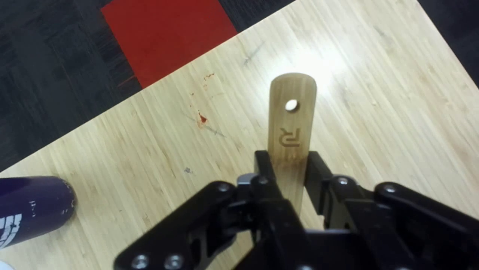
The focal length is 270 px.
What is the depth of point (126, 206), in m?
0.358
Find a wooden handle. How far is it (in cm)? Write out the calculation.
Position in the image: (293, 86)
Edge pixels: (268, 141), (309, 144)
Size in the image = √((309 - 268)² + (144 - 141)²) = 41 px
Physical size ≈ 2.4 cm
Distance from the camera = focal length · physical size / size in the image = 270 · 2.4 / 41 = 15.8 cm
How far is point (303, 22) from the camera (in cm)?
35.0
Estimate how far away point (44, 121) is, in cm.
136.9
